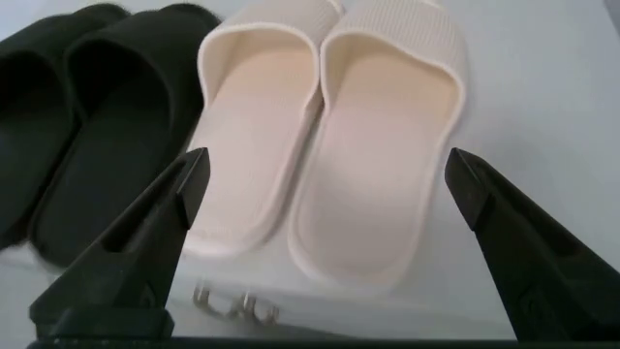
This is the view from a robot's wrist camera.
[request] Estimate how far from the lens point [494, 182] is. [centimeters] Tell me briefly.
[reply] The depth of point [494, 182] is 10.0 centimeters.
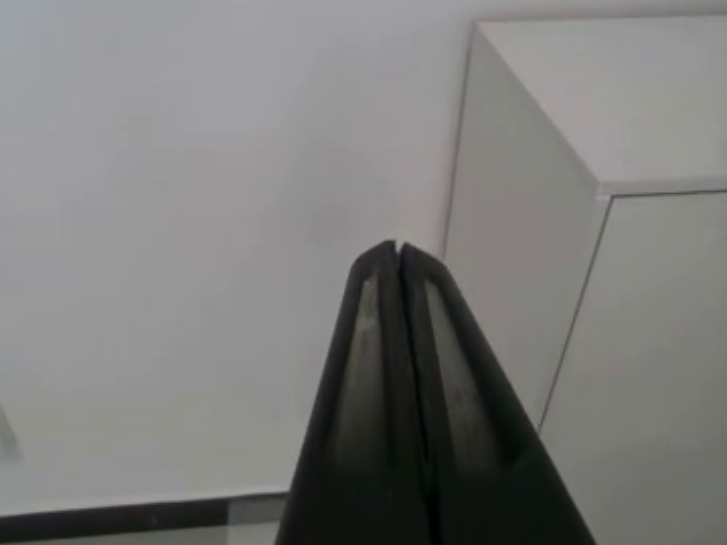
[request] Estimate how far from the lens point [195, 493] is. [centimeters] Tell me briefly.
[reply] The depth of point [195, 493] is 102.4 centimeters.
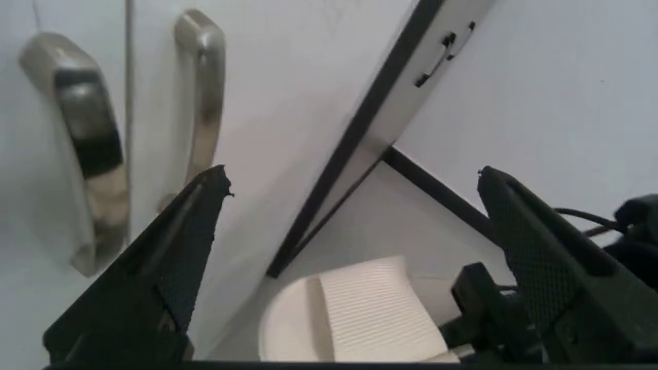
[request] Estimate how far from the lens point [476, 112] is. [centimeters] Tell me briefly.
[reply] The depth of point [476, 112] is 109.0 centimeters.
